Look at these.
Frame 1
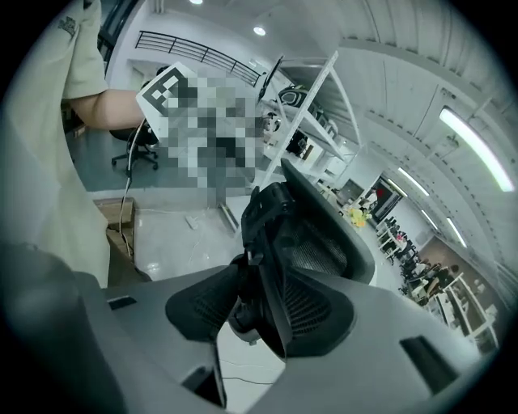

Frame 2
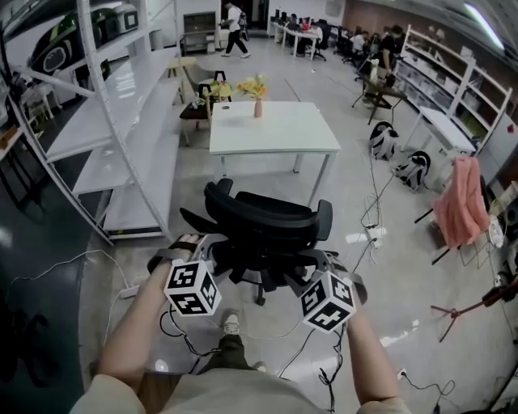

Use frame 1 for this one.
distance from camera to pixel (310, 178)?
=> 2.70 m
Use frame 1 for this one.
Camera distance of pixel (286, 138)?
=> 0.82 m
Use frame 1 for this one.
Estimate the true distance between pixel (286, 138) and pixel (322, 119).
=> 0.64 m
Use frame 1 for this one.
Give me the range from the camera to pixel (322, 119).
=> 1.03 m
